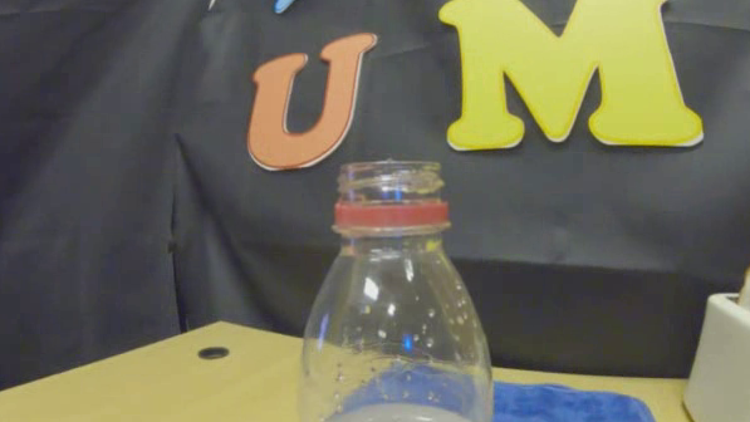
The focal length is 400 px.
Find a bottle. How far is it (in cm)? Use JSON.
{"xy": [393, 343], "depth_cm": 9.8}
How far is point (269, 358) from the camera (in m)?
0.63
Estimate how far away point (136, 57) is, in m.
0.81
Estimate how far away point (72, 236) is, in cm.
74.3
